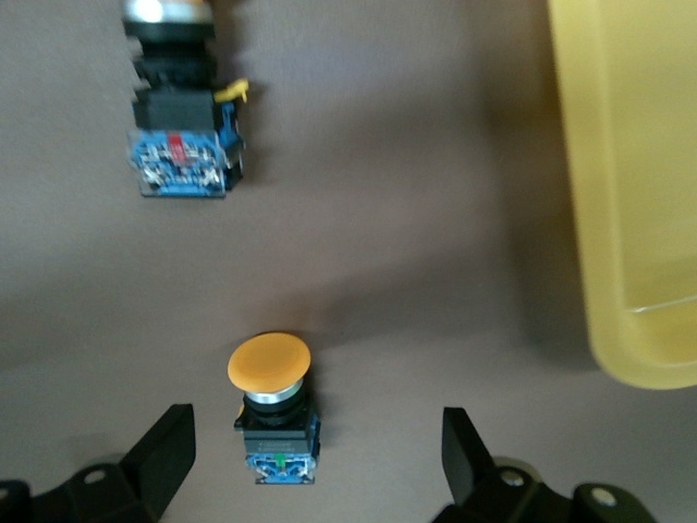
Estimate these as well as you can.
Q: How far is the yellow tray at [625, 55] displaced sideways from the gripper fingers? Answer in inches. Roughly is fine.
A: 5 inches right
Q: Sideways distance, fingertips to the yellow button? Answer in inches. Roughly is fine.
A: 1 inch left
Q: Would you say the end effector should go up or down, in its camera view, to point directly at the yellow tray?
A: up
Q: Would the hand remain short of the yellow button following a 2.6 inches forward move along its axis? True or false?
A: false
